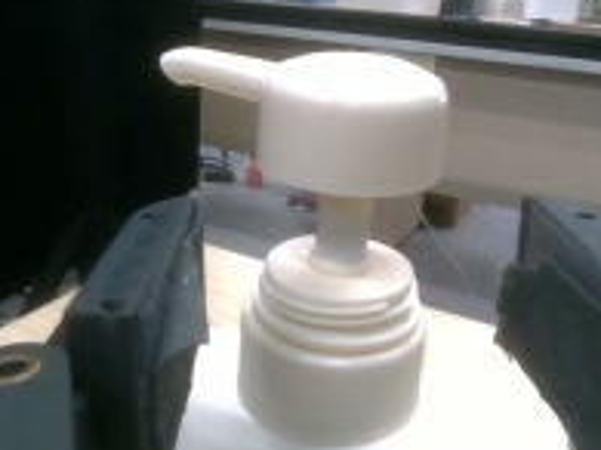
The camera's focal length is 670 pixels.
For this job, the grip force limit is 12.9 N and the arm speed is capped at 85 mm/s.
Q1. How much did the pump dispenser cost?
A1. I can't tell the price of the pump dispenser from a photo.

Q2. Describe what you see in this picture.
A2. A white pump dispenser stands in the middle, with its spout pointing to the left. Dark gripper jaws sit on either side of it. Behind it are a pale wood-coloured surface, a grey floor with some blurry items, and a very dark area on the left.

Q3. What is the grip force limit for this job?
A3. The grip force limit is 12.9 N.

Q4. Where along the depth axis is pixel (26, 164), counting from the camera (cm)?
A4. 143.7 centimetres

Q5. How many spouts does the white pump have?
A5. Just one.

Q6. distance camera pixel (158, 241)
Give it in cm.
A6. 8.7 centimetres

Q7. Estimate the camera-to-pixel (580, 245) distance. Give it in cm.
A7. 8.5 centimetres

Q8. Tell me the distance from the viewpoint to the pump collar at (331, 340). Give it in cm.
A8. 11.6 centimetres

